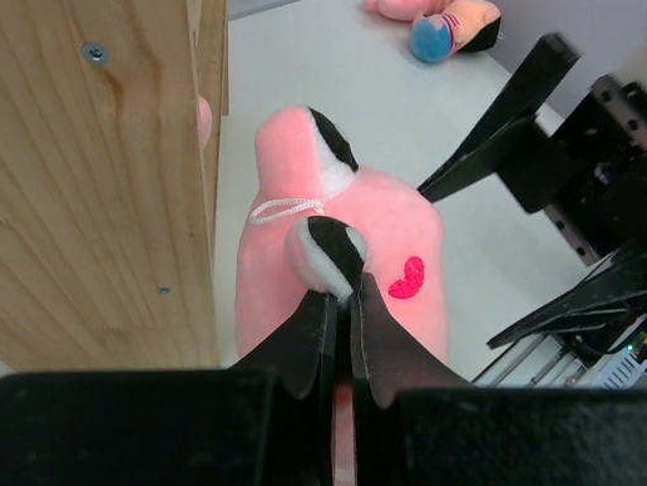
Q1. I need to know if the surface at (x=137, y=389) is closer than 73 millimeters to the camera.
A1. yes

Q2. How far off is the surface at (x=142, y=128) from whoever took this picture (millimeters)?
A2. Maybe 229 millimeters.

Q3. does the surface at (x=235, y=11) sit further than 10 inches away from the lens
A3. yes

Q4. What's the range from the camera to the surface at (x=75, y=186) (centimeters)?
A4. It's 26.2 centimeters away.

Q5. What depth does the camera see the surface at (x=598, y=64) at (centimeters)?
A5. The surface at (x=598, y=64) sits about 82.1 centimeters away.

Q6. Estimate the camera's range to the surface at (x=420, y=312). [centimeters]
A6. Close to 16.7 centimeters.

